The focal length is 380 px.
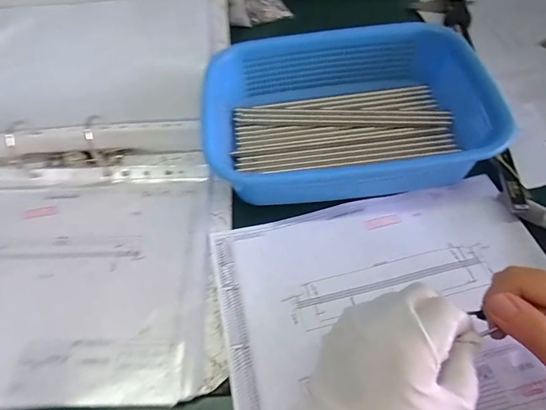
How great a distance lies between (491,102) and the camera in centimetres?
35.9

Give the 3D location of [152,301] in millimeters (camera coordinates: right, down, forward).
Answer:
(-107, 86, 345)

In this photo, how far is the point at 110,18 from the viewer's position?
0.509 metres

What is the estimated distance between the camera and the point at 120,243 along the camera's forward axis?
38.1 cm

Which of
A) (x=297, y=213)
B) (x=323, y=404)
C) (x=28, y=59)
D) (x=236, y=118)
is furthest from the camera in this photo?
(x=28, y=59)

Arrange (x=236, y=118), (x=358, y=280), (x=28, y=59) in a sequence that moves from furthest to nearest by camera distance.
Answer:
(x=28, y=59)
(x=236, y=118)
(x=358, y=280)

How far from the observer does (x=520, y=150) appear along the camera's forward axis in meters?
0.439

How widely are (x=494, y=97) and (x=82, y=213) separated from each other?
0.421 meters

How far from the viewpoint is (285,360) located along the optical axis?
1.043 feet

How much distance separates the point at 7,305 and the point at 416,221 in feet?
1.270

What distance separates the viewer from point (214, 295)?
34.7 cm

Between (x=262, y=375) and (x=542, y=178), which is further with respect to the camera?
(x=542, y=178)

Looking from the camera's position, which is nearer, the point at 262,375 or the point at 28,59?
the point at 262,375

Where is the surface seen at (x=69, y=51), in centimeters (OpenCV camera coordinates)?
(-27.4, -20.7, 51.4)

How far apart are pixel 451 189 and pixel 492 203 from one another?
1.53 inches

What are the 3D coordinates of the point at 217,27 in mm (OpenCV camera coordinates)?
(-73, -235, 504)

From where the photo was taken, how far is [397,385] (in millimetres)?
196

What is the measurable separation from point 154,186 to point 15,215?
0.480 feet

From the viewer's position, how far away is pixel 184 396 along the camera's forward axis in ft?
0.979

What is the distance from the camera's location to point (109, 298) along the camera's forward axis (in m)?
0.350

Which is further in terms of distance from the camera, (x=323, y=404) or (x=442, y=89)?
(x=442, y=89)

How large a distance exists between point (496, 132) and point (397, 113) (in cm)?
11.0

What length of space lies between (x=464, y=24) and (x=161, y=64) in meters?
0.410
